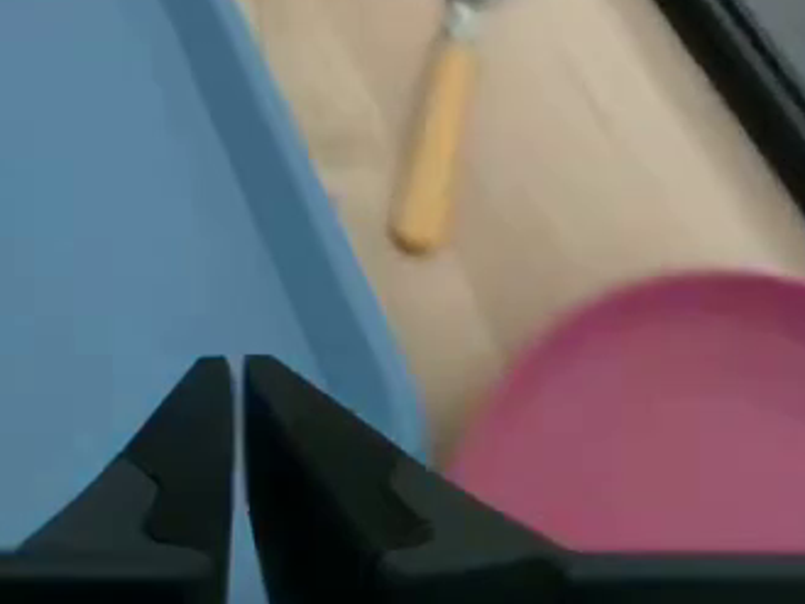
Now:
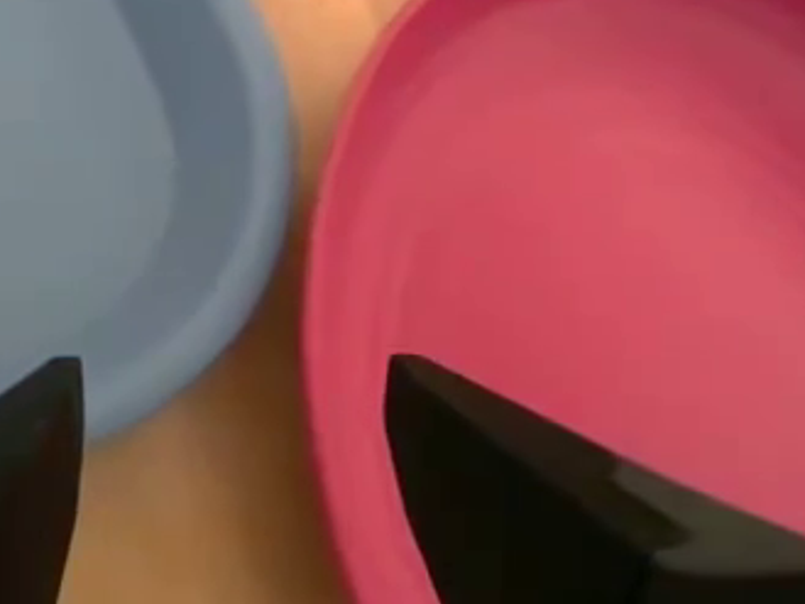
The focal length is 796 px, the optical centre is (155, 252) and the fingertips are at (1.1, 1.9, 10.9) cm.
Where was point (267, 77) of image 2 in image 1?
[399, 371]
